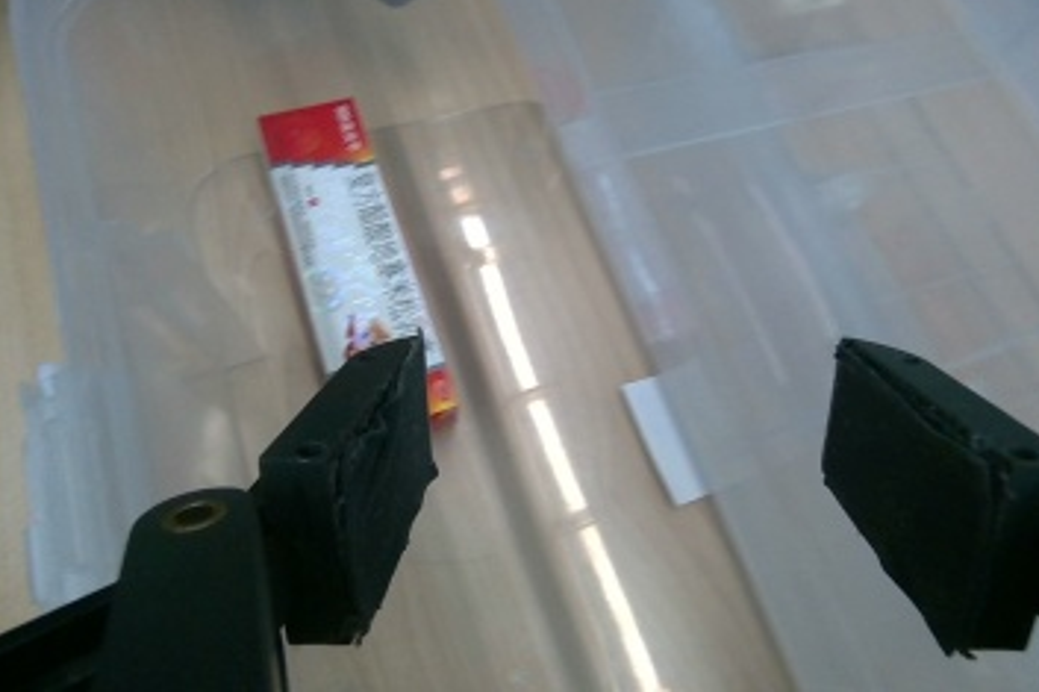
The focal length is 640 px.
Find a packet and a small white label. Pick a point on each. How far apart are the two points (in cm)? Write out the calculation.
Packet: pixel (351, 251), depth ≈ 23.8 cm
Small white label: pixel (672, 440), depth ≈ 26.1 cm
Gap in the image plane ≈ 14.3 cm
Depth gap = 26.1 − 23.8 = 2.3 cm
Total distance = √(gap in the image plane² + depth gap²) = √(14.3² + 2.3²) = 14.5 cm
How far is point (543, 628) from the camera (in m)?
0.228
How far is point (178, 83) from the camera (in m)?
0.282
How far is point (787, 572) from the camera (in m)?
0.250
